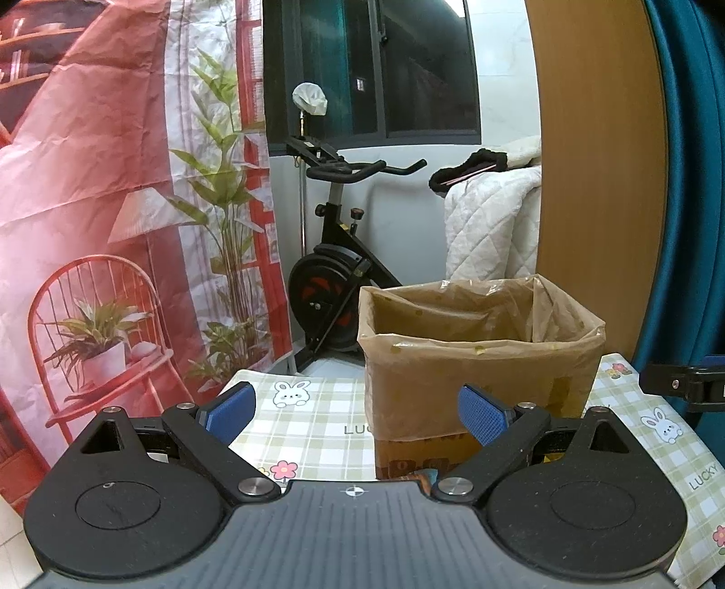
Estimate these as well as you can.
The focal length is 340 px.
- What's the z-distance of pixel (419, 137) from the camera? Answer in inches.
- About 56.1 inches.
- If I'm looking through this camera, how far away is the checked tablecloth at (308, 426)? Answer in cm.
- About 55.5 centimeters.
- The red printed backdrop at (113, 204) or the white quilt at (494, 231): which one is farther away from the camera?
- The white quilt.
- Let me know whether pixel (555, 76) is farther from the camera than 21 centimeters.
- Yes.
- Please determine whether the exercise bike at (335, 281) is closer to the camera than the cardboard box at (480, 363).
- No.
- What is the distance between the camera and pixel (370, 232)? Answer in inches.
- About 64.4 inches.
